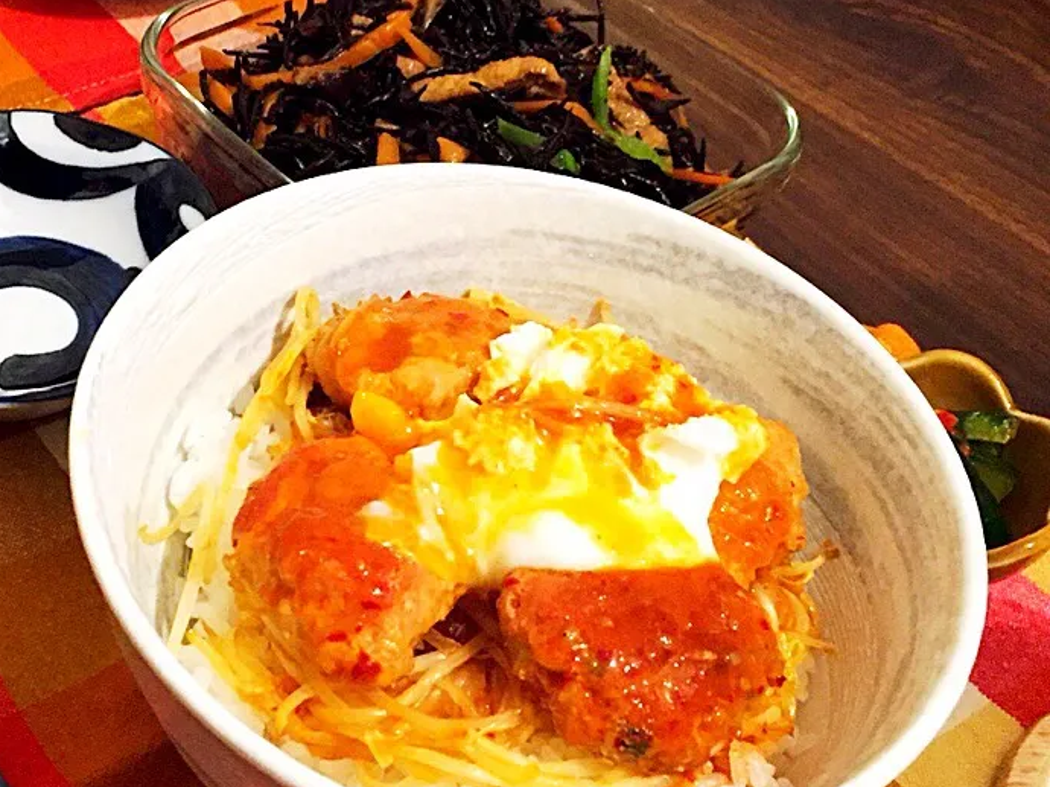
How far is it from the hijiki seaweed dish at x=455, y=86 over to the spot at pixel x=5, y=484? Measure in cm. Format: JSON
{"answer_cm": 15.3}
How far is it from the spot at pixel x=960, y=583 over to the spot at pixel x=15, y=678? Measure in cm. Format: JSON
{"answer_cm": 18.8}
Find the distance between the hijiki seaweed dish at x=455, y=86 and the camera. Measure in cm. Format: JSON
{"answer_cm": 55.9}
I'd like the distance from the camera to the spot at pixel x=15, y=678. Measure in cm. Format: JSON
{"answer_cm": 45.9}
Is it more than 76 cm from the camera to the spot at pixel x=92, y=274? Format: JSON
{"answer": false}
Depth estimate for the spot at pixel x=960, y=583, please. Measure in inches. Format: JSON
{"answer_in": 16.2}
